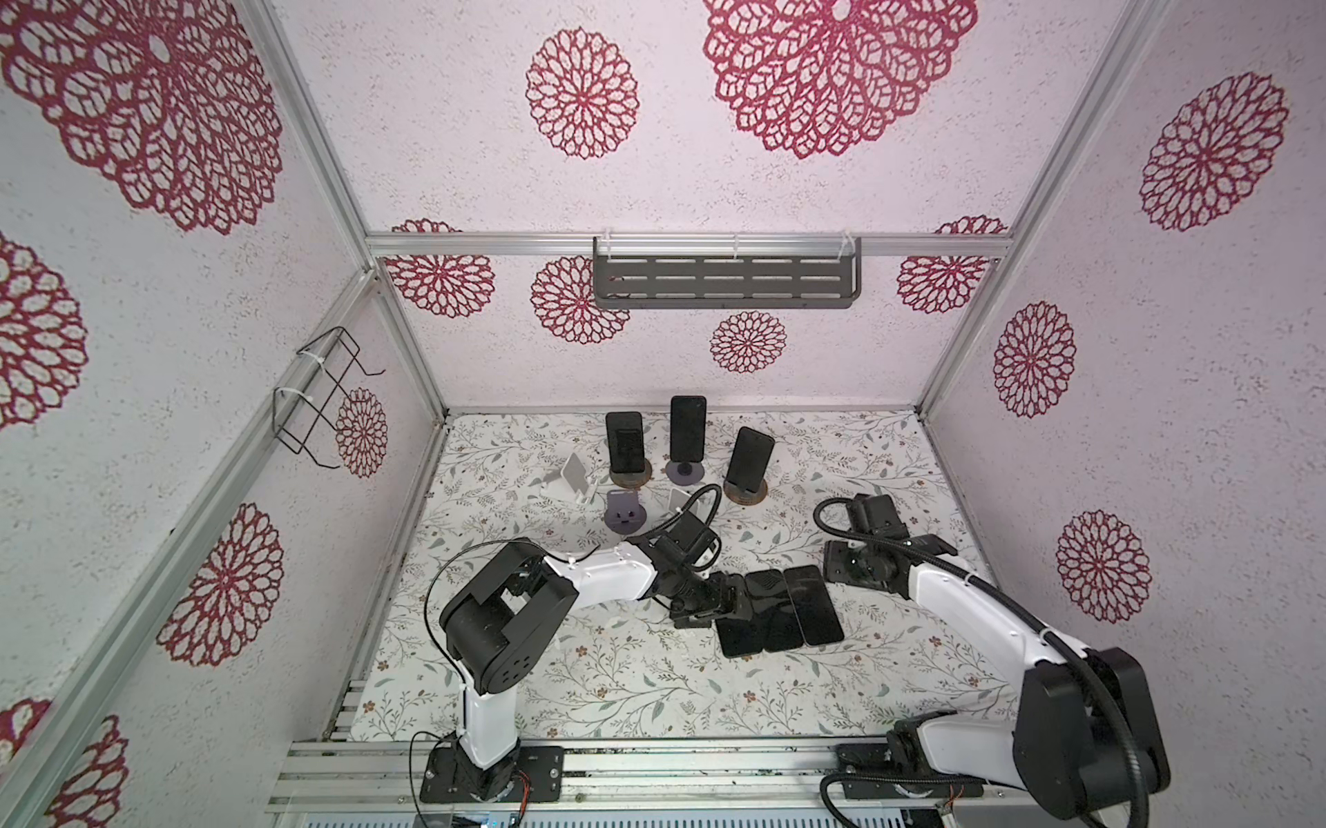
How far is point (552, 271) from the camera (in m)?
1.007
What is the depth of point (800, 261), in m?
0.965
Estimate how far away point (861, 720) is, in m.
0.809
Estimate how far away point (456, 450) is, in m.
1.163
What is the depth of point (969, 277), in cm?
102.7
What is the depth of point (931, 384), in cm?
121.7
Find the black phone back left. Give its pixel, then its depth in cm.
(625, 431), 112.9 cm
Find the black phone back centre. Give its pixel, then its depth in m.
(688, 413), 1.015 m
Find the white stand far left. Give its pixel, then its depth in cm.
(574, 472), 103.4 cm
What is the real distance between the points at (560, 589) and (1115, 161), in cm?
100.1
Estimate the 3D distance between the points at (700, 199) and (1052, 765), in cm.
89.2
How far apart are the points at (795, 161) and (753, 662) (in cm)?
84.5
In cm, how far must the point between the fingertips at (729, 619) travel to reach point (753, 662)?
7.9
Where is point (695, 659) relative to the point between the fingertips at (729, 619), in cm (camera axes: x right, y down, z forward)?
-6.0, 6.3, -1.5
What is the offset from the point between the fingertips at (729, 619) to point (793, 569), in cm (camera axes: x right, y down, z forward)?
13.4, -6.6, 9.4
